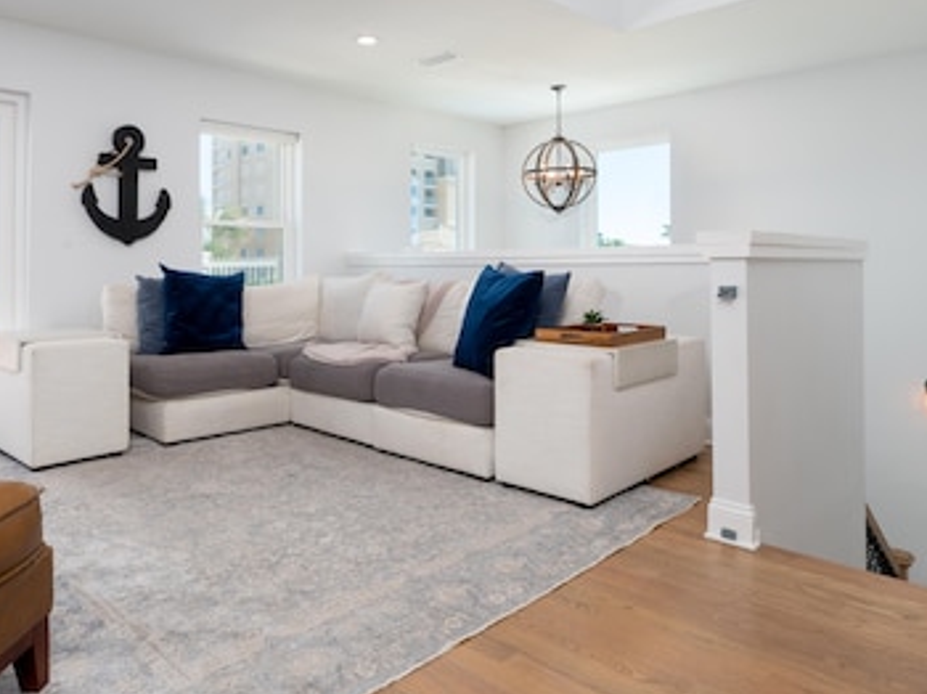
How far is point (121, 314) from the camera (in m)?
4.285
